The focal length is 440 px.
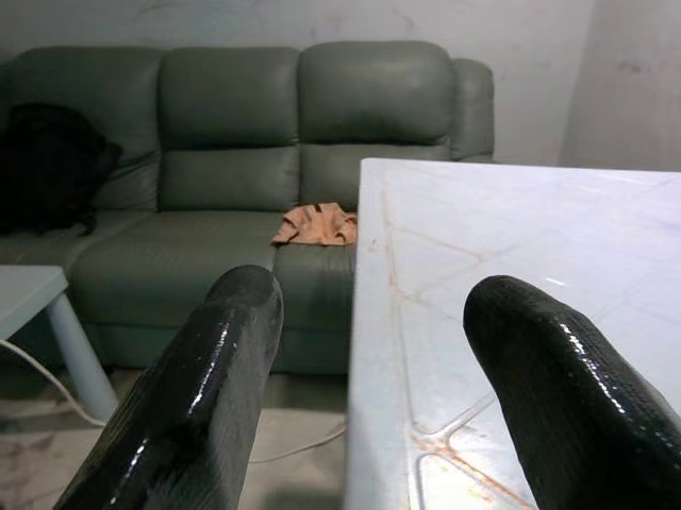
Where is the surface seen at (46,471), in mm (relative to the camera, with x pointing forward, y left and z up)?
(989, 680, -492)

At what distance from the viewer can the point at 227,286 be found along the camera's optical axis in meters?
0.09

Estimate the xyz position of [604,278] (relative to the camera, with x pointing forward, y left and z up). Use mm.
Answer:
(413, -246, -23)

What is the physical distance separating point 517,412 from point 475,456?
17.4cm

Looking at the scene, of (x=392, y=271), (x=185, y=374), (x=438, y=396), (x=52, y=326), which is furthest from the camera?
(x=52, y=326)

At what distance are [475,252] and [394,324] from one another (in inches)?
6.45

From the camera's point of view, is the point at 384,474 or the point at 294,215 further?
the point at 294,215

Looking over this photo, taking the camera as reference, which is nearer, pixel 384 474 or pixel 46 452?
pixel 384 474

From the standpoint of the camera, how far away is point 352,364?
0.977 ft

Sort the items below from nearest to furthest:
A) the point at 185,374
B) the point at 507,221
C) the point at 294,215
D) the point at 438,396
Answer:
the point at 185,374
the point at 438,396
the point at 507,221
the point at 294,215

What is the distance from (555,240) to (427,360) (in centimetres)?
27.9

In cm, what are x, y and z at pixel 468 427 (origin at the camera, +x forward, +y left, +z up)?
(25.0, -7.0, -9.9)

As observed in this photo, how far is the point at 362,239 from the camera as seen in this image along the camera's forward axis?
48.3 cm

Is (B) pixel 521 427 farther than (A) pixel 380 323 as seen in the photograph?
No

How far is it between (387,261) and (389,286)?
0.05 m

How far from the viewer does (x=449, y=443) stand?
0.24 meters

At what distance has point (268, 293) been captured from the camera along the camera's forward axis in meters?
0.09

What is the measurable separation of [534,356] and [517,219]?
1.692ft

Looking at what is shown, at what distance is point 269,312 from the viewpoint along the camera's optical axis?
3.52 inches

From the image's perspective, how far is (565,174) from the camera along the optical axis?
84.1 cm

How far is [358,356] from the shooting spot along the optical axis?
305 mm

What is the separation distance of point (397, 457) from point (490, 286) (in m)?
0.17

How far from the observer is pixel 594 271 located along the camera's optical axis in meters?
0.43
